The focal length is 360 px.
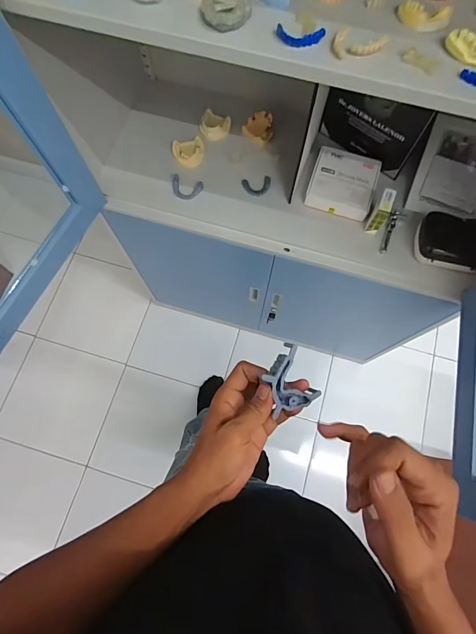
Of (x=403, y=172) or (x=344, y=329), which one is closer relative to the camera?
(x=403, y=172)

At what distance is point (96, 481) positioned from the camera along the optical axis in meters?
1.334

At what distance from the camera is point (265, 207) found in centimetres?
82.5

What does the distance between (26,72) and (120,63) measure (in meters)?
0.401

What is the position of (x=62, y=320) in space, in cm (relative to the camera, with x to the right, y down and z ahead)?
(-70.4, 1.4, 145.4)

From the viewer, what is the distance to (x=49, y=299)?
144.7cm

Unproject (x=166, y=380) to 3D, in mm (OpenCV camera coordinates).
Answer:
(-296, 264, 1498)

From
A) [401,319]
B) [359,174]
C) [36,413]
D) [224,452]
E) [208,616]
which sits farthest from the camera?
[36,413]

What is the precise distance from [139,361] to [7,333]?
0.777 m

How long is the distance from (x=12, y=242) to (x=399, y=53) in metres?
1.595

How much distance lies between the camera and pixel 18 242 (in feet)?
5.100

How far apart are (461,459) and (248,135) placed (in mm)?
792

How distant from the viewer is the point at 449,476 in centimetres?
27.2

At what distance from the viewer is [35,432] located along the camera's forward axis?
140.4 centimetres

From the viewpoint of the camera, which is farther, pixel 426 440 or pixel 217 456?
pixel 426 440

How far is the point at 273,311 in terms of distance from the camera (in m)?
1.124

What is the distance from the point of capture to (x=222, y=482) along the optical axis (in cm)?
36.7

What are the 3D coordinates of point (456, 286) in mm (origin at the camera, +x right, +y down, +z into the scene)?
(449, -63, 743)

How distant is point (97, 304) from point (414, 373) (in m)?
1.313

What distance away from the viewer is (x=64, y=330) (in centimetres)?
145.3

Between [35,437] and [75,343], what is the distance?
1.262 ft

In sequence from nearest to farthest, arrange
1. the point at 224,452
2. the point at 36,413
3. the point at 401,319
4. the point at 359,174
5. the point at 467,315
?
the point at 224,452, the point at 467,315, the point at 359,174, the point at 401,319, the point at 36,413
